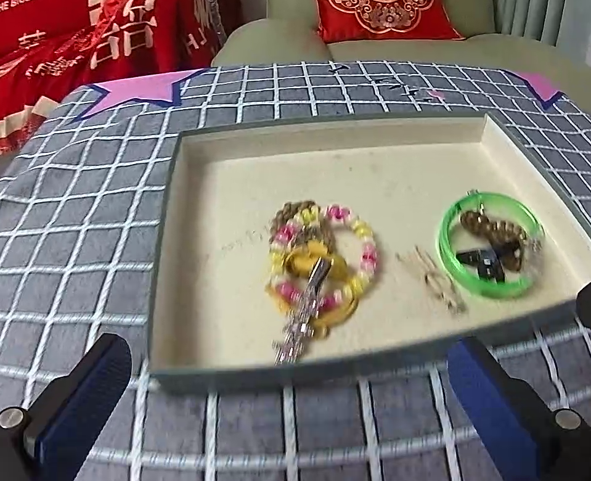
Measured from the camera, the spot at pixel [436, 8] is 86.5 centimetres away.
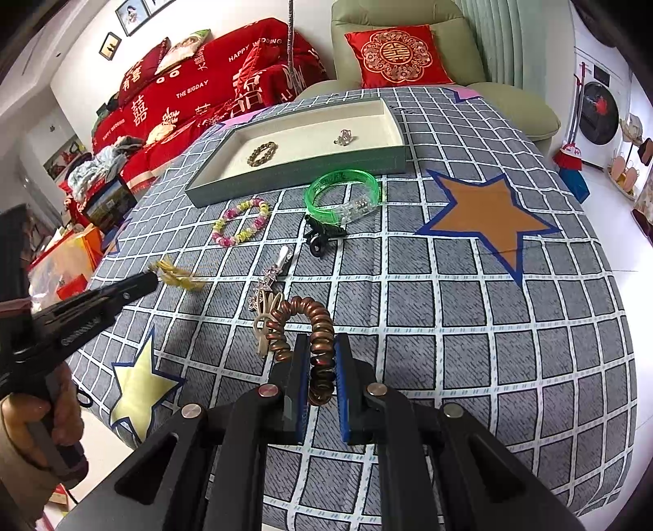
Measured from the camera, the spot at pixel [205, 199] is 30.5 centimetres away.
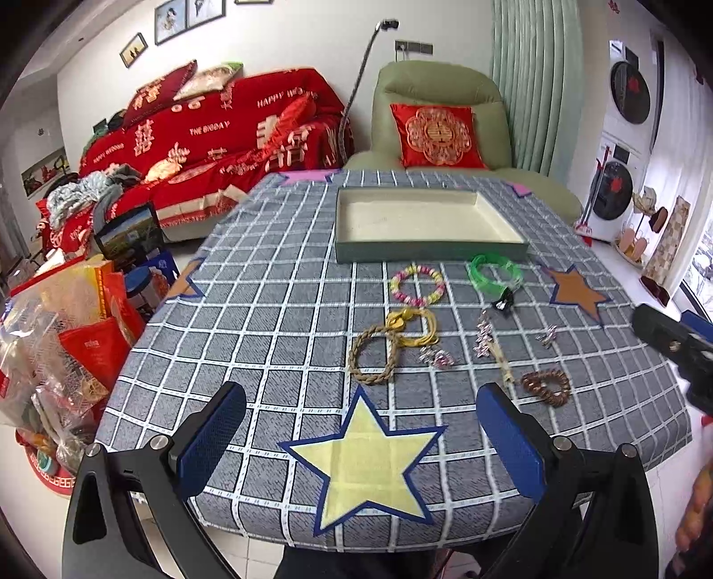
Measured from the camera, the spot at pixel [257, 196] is 55.6 centimetres away.
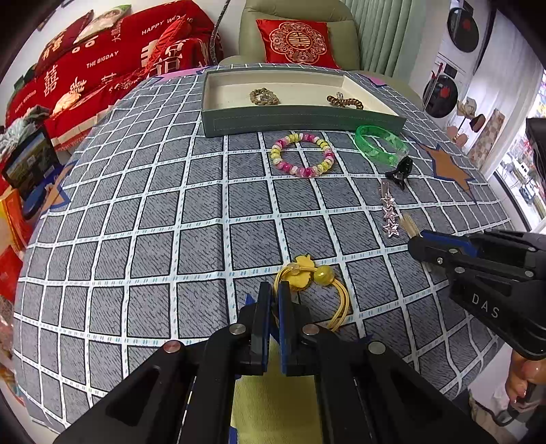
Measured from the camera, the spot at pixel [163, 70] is 61.0 centimetres away.
